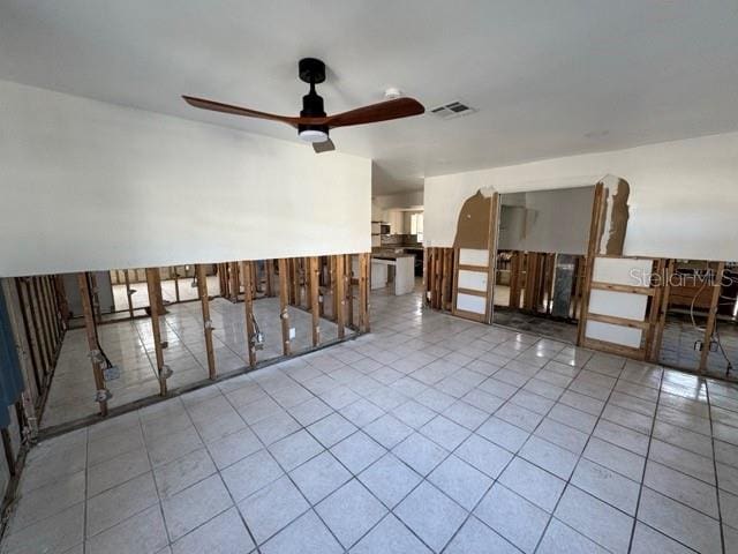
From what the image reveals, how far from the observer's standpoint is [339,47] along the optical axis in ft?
5.31

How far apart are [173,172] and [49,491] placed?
2468 millimetres

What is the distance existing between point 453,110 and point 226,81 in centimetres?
176

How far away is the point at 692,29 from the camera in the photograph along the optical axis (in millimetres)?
1446

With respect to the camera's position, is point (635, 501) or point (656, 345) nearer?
point (635, 501)

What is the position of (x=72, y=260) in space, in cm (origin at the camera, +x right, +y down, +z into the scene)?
(-235, -13, 231)

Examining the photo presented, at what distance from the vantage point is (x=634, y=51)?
64.1 inches

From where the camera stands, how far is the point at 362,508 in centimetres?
172

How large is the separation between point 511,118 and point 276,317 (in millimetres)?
4607

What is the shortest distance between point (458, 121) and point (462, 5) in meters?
1.48

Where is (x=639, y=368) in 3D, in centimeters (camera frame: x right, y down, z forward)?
(323, 110, 349)

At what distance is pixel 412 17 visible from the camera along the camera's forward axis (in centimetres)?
140

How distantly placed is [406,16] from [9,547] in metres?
3.34

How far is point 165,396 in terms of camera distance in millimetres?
2846

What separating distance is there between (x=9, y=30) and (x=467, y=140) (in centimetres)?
347

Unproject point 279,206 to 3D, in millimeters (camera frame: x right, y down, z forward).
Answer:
(-1039, -825, 3395)

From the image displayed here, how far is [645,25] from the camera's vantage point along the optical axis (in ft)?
4.69

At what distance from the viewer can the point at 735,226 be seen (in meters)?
3.05

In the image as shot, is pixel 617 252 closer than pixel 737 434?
No

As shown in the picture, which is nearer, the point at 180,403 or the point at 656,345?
the point at 180,403

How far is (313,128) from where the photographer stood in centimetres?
184

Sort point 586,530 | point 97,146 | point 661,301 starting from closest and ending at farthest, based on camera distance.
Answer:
point 586,530 < point 97,146 < point 661,301

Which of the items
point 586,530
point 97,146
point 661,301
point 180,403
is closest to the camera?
point 586,530
